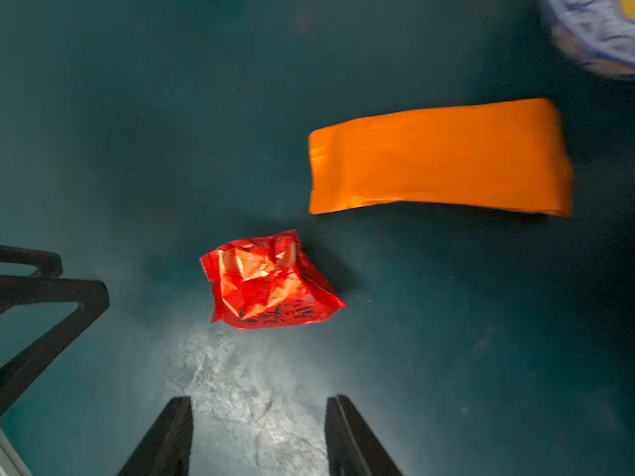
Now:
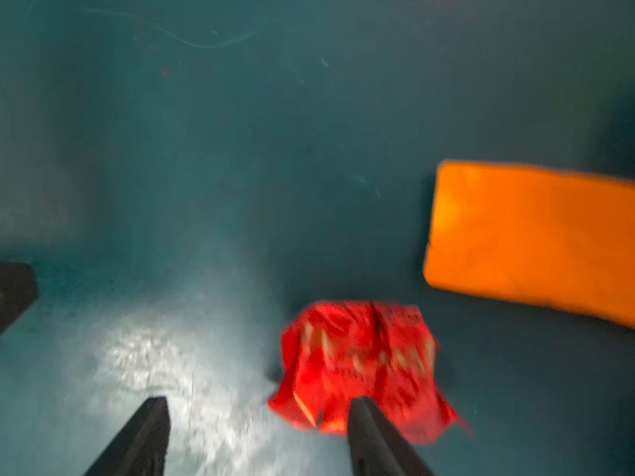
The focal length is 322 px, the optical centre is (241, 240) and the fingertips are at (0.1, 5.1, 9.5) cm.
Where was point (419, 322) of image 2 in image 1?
[289, 236]
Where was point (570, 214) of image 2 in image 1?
[390, 141]
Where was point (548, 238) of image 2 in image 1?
[378, 161]
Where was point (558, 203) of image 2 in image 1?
[381, 136]
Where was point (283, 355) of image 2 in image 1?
[208, 273]
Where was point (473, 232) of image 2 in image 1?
[333, 171]
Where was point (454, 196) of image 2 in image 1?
[320, 152]
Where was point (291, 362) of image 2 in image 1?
[215, 277]
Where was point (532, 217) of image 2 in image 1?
[367, 150]
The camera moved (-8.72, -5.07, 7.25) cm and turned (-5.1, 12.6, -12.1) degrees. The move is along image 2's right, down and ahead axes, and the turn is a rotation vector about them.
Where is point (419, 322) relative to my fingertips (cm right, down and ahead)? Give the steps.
In image 1: (289, 236)
Lens distortion: small
Without the rotation = (289, 236) rotated by (5.1, -12.6, 12.1) degrees = (221, 210)
Parallax in x = 221 − 419 = -198 px
Pixels from centre = 221 − 241 = -20 px
Depth = (focal length × move right − pixels from centre × move ahead) / parallax = (322 × (-8.72) − (-20) × 7.25) / (-198) = (-2807.84 − (-145)) / (-198) = -2662.84 / (-198) = 13.4 cm
Right of the camera ≈ 7.4 cm
Down from the camera ≈ 3.2 cm
From the fingertips = (right, down, depth) − fingertips = (7.4, 3.2, 13.4) − (0.1, 5.1, 9.5) = (7.3, -1.9, 3.9) cm
Between the fingers? no
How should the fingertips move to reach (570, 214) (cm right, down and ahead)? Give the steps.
In image 1: (390, 141)
Lens distortion: small
Without the rotation = (390, 141) rotated by (5.1, -12.6, 12.1) degrees = (333, 143)
Parallax in x = 333 − 570 = -237 px
Pixels from centre = 333 − 241 = 92 px
Depth = (focal length × move right − pixels from centre × move ahead) / parallax = (322 × (-8.72) − 92 × 7.25) / (-237) = (-2807.84 − 667) / (-237) = -3474.84 / (-237) = 14.7 cm
Right of the camera = (x − centre x) × depth / focal length = (570 − 241) × 14.7 / 322 = 15.0 cm
Down from the camera = (y − centre y) × depth / focal length = (214 − 240) × 14.7 / 322 = -1.2 cm
From the fingertips = (right, down, depth) − fingertips = (15.0, -1.2, 14.7) − (0.1, 5.1, 9.5) = (14.9, -6.3, 5.2) cm
Between the fingers? no
